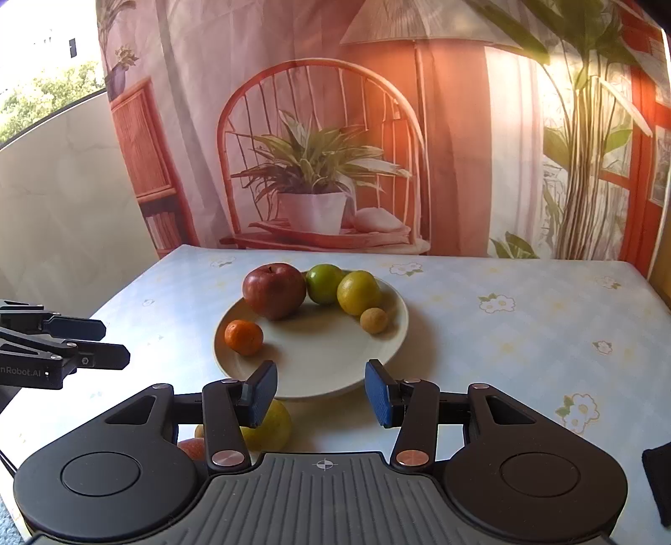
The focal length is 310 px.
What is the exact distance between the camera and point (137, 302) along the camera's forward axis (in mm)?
473

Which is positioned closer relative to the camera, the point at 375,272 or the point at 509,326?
the point at 509,326

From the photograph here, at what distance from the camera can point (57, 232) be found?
2.447 ft

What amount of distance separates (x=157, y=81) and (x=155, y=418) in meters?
0.74

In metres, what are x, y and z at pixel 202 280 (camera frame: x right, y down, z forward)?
(-0.195, -0.021, 0.494)

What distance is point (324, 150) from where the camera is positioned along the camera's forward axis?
1.687 feet

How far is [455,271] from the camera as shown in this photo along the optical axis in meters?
0.40

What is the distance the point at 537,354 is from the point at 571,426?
3.52 inches

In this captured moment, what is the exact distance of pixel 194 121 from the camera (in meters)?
0.55

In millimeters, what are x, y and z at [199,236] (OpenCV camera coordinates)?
(-304, -141, 739)

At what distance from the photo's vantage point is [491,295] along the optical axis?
13.38 inches

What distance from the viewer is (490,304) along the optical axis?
32.7 centimetres

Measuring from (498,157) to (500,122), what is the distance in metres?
0.06

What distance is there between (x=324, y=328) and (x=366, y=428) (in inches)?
5.12

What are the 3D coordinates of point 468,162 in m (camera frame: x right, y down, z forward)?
(0.242, -0.214, 0.444)

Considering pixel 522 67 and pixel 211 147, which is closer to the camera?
pixel 522 67

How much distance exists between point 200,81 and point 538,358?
27.94 inches

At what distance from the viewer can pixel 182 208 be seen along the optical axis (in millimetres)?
704

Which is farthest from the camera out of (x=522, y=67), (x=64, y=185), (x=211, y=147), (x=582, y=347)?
(x=64, y=185)

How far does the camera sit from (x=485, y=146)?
1.365 feet

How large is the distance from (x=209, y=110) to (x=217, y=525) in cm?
67.0

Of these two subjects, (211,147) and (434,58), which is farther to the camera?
(211,147)

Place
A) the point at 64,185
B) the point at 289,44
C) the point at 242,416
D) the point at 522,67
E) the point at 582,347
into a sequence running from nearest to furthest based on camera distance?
1. the point at 242,416
2. the point at 582,347
3. the point at 522,67
4. the point at 289,44
5. the point at 64,185
